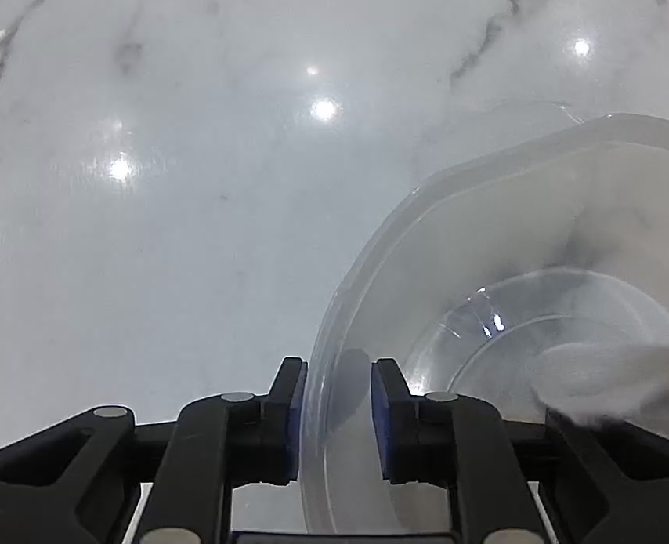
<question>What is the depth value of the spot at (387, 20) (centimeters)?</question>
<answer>~24.8cm</answer>
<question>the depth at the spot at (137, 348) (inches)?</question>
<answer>~8.2in</answer>
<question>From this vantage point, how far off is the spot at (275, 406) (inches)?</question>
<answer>~4.5in</answer>
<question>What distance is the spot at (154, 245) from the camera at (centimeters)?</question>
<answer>~22.2cm</answer>
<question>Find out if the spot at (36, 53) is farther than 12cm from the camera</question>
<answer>yep</answer>
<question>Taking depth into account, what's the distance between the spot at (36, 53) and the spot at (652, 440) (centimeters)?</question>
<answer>~30.9cm</answer>
